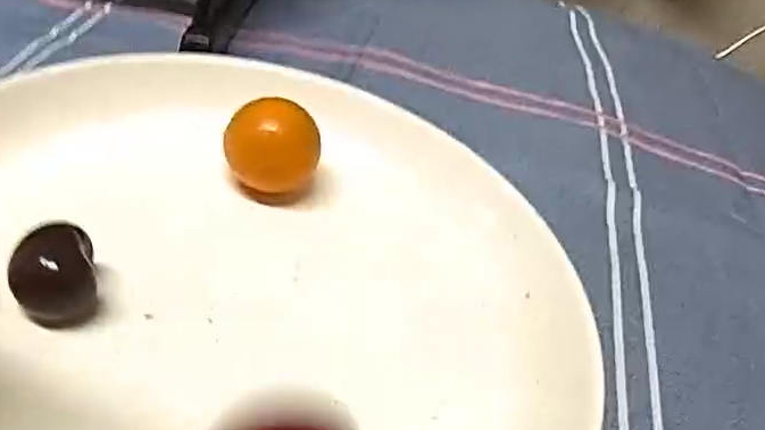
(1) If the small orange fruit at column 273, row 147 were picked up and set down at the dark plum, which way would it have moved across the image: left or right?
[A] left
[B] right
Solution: A
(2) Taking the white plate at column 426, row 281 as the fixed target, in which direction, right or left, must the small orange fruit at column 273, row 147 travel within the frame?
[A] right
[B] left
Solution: A
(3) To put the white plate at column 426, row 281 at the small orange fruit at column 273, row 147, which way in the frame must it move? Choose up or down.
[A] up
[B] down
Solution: A
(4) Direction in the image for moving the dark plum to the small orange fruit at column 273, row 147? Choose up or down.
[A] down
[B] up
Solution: B
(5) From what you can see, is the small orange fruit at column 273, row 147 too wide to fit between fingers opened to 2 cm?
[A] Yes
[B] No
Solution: A
